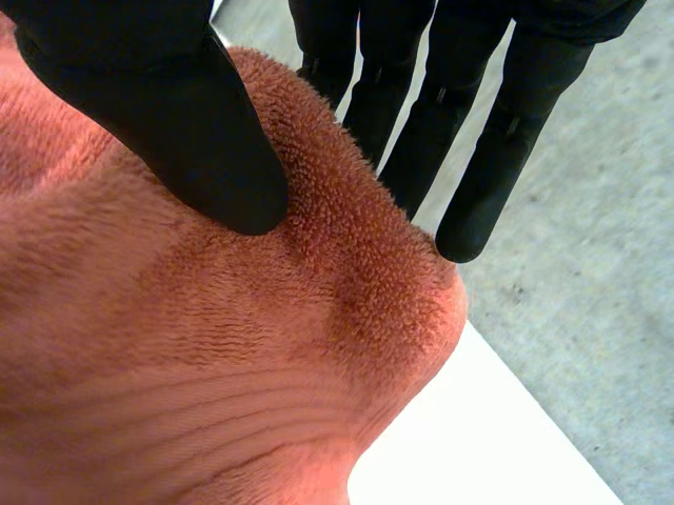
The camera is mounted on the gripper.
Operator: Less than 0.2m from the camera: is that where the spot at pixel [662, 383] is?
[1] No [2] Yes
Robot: 1
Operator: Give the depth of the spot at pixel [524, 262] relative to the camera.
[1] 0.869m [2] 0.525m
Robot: 2
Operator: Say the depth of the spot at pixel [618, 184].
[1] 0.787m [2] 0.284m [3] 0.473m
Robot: 3
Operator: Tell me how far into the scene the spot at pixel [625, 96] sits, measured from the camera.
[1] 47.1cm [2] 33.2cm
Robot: 1
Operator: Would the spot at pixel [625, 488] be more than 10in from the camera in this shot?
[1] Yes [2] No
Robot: 1
